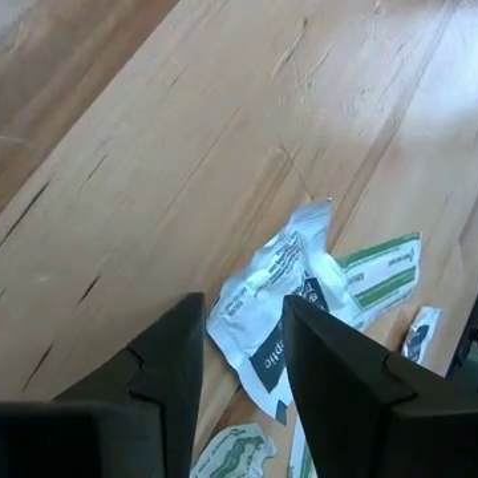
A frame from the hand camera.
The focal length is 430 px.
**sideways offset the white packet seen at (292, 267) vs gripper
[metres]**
right: 0.016 metres

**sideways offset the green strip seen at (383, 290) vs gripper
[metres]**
right: 0.060 metres

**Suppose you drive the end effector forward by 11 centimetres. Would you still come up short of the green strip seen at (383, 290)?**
no

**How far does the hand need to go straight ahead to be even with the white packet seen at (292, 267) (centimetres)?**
1.9 centimetres

